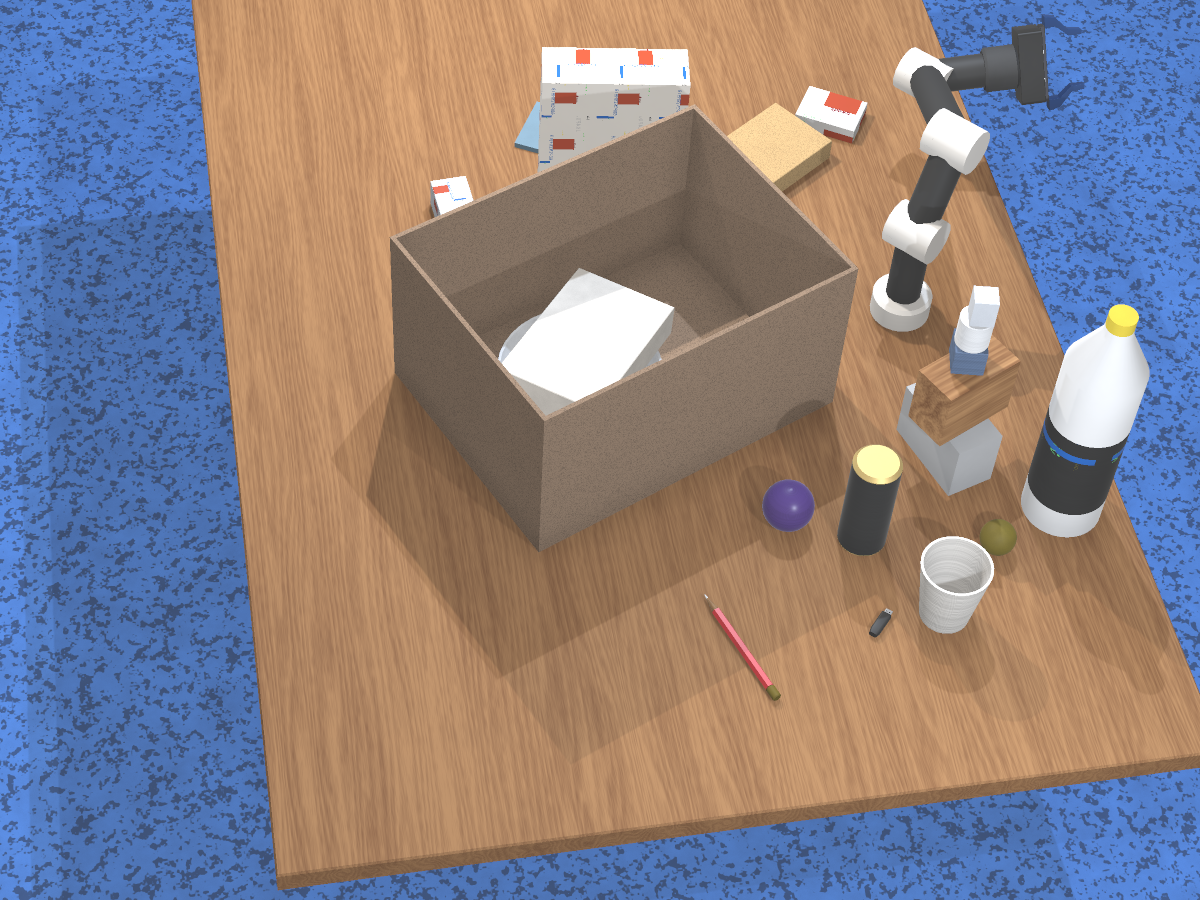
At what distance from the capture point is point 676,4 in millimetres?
3022

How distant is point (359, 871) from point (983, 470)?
0.821 metres

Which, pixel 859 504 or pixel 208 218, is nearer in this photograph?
pixel 859 504

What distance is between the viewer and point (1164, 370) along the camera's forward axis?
3658mm

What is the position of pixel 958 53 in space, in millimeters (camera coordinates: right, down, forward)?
(648, -717, 4121)

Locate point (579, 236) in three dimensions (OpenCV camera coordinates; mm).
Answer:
(-23, -245, 2613)

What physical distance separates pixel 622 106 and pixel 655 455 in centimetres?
45.1

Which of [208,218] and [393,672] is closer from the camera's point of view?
[393,672]

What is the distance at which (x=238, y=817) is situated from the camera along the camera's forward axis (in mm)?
3071

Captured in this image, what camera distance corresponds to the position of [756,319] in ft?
7.797

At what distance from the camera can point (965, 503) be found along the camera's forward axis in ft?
8.246

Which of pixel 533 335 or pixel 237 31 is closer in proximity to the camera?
pixel 533 335

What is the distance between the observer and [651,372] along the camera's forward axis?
2328 millimetres

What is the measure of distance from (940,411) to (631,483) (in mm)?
339

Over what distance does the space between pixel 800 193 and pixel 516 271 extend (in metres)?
0.422

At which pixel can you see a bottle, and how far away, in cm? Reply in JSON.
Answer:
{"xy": [1086, 427], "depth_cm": 234.9}

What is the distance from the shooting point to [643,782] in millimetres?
2271

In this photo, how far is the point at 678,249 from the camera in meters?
2.734
